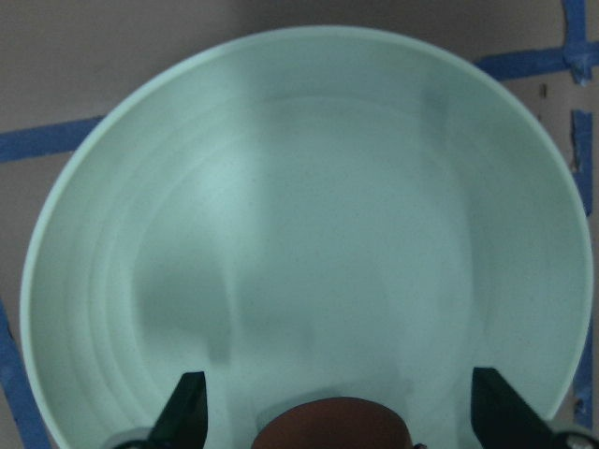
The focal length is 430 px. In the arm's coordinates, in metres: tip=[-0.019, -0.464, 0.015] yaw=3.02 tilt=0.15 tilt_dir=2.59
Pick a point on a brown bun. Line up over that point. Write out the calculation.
Brown bun: pixel (331, 427)
Going straight down, the gripper lands at: (325, 356)
Offset right in the picture: about 0.000 m
Offset up in the picture: about -0.021 m
Picture right, in the arm's axes = (cos(yaw), sin(yaw)) = (cos(3.02), sin(3.02)) = (-0.993, 0.121)
Picture up, in the arm's axes = (-sin(yaw), cos(yaw)) = (-0.121, -0.993)
Move = offset right * picture right + offset up * picture up = 0.000 * (-0.993, 0.121) + (-0.021) * (-0.121, -0.993) = (0.003, 0.021) m
Goal = tip + move = (-0.019, -0.464) + (0.003, 0.021) = (-0.016, -0.443) m
Length of the move = sqrt(0.003^2 + 0.021^2) = 0.021 m
Lined up to begin with (within 0.02 m)? 0.021 >= 0.02, so no
